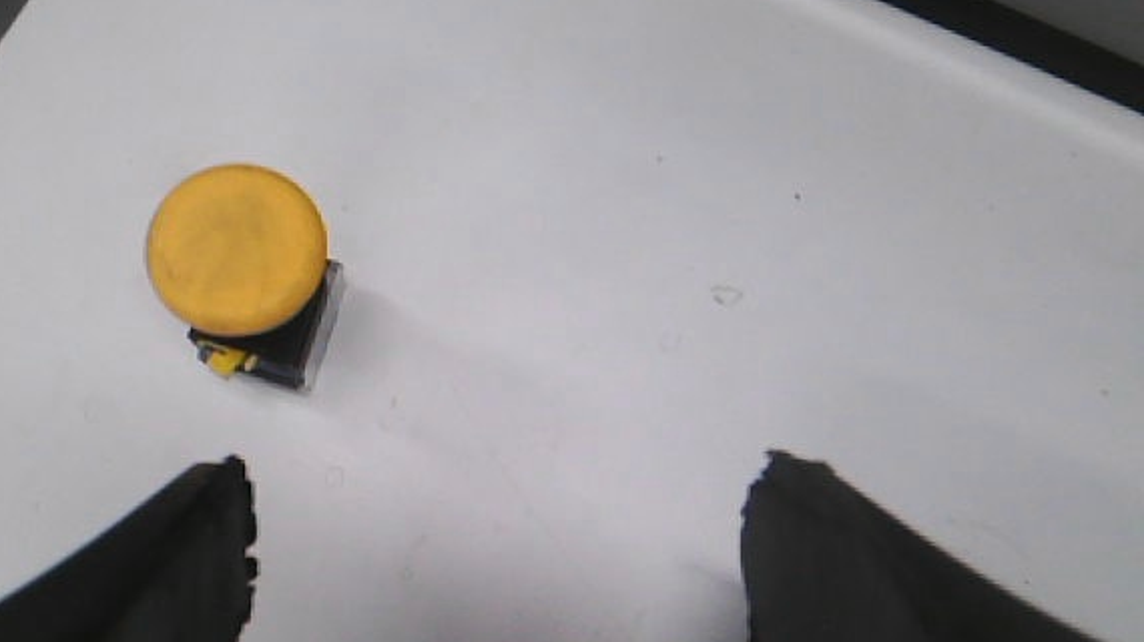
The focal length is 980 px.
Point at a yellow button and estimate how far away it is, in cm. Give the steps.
Location: (235, 247)
Endpoints: (147, 250), (326, 250)
Apparent span = 326 - 147 = 179 px
True span ≈ 3.8 cm
Distance from the camera = focal length · true span / apparent span = 980 · 3.8 / 179 = 20.8 cm
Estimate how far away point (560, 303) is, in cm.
29.5
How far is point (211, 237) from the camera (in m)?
0.214
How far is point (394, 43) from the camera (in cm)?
31.8
